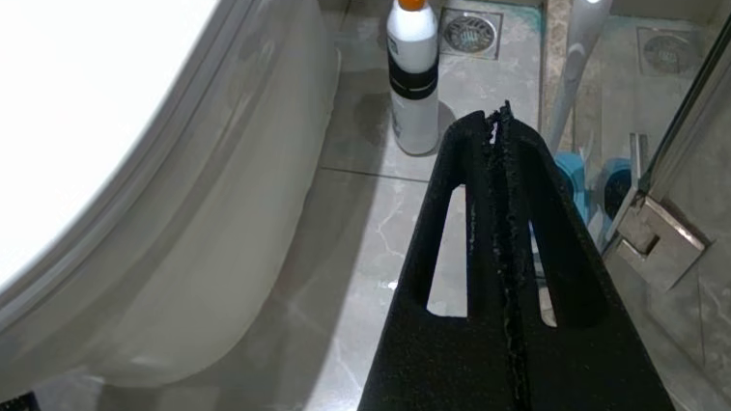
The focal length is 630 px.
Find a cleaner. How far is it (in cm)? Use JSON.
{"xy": [414, 68], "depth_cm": 75.1}
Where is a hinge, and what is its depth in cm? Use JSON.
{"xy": [659, 232], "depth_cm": 47.2}
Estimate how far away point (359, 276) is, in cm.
79.9
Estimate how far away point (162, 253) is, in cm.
45.2
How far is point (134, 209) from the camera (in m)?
0.390
